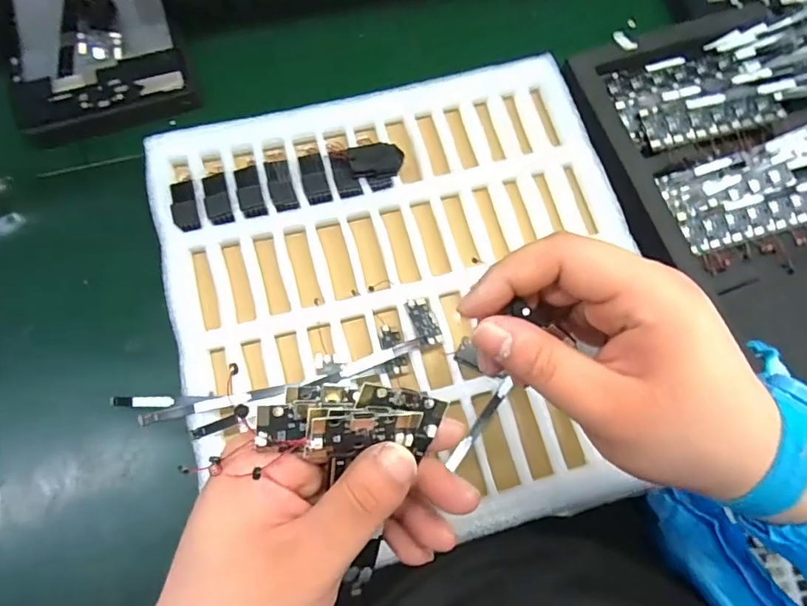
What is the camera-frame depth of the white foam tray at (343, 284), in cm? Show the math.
Opposite edges: (177, 345), (638, 249)
Real span across the line of sight ≈ 36.4 cm
Apparent span = √((638 - 177)² + (345 - 249)²) = 471 px
Focal length ≈ 500 px
Distance from the camera = focal length · real span / apparent span = 500 · 36.4 / 471 = 38.6 cm
